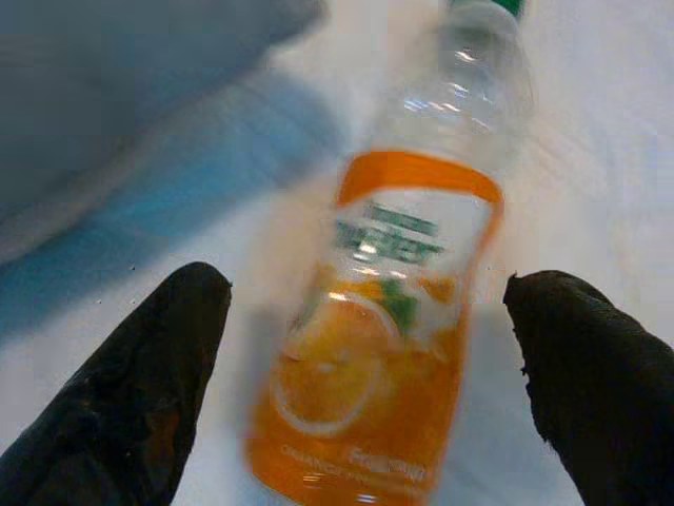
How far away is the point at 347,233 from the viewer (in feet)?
0.440

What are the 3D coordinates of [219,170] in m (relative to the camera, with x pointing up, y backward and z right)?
(0.032, -0.176, -0.047)

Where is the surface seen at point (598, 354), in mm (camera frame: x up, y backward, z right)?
(-17, -70, 43)

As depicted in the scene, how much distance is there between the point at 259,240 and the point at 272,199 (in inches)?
0.69

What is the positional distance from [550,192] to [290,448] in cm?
13.9

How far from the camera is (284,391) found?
0.123 m

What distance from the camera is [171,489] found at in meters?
0.069

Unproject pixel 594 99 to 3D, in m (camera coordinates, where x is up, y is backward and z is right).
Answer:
(0.065, -0.188, 0.114)

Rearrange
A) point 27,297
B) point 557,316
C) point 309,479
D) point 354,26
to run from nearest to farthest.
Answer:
1. point 557,316
2. point 309,479
3. point 27,297
4. point 354,26

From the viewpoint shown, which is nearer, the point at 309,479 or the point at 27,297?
the point at 309,479

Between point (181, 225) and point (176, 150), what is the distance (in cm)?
3.2

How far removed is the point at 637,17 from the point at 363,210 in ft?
0.580

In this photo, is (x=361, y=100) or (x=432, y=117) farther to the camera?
(x=361, y=100)

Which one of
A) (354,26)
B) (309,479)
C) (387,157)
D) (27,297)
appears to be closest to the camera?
(309,479)

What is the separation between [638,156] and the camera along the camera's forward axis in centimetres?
18.2

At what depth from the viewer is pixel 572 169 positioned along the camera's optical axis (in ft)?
0.587

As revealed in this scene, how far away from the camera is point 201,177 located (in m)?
0.175

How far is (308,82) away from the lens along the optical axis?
18.8 cm

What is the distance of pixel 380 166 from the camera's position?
0.138 meters

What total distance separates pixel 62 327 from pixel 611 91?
248 mm

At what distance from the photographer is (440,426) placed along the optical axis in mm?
123

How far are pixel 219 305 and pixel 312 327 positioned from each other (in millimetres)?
38
